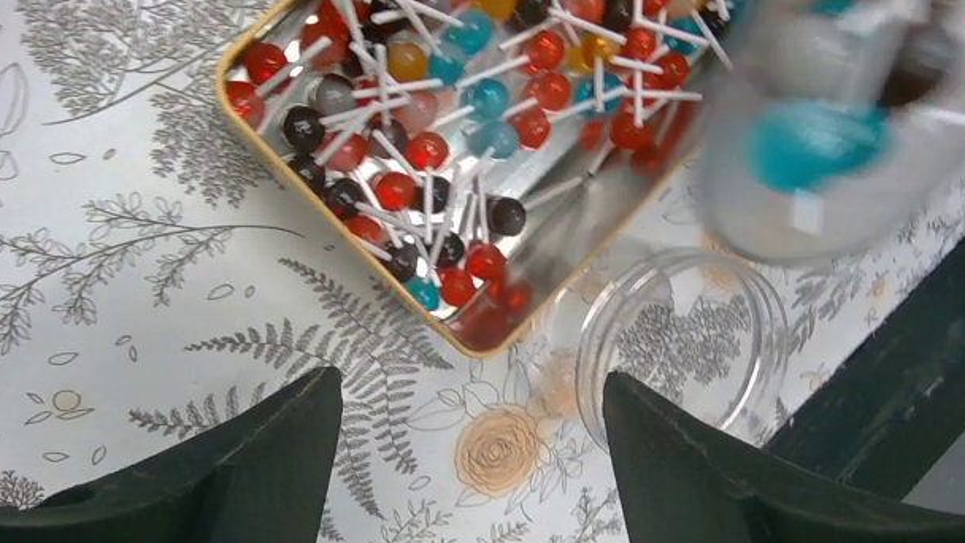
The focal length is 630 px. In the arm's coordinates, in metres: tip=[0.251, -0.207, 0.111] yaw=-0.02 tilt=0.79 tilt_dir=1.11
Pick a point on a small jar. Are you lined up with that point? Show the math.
Small jar: pixel (688, 319)
Going straight down, the gripper lands at: (374, 316)
Offset right in the image ≈ 0.148 m
Offset up in the image ≈ -0.012 m
Image right, in the arm's axes = (cos(yaw), sin(yaw)) = (cos(-0.02), sin(-0.02)) = (1.000, -0.020)
Image up, in the arm's axes = (-sin(yaw), cos(yaw)) = (0.020, 1.000)
Move = offset right × image right + offset up × image up = 0.148 × (1.000, -0.020) + (-0.012) × (0.020, 1.000) = (0.148, -0.015) m
Target = tip + move = (0.251, -0.207) + (0.148, -0.015) = (0.399, -0.222) m
Distance to move = √(0.148² + (-0.015)²) = 0.149 m
Lined up (within 0.02 m)? 0.149 ≥ 0.02, so no
